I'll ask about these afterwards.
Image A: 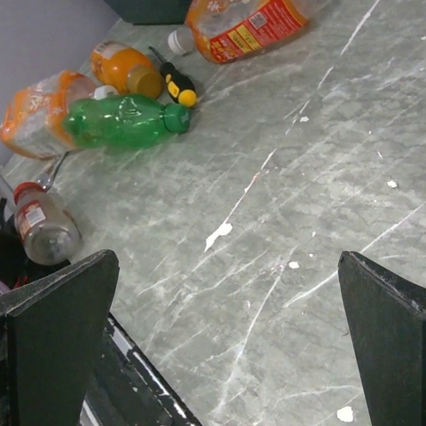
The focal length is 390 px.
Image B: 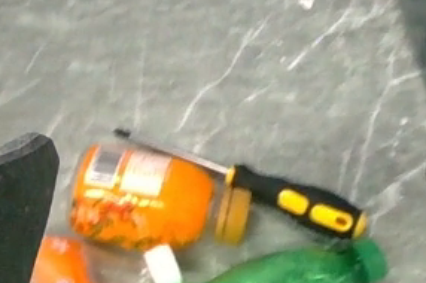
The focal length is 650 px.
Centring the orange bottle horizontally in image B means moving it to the right.
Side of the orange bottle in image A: left.
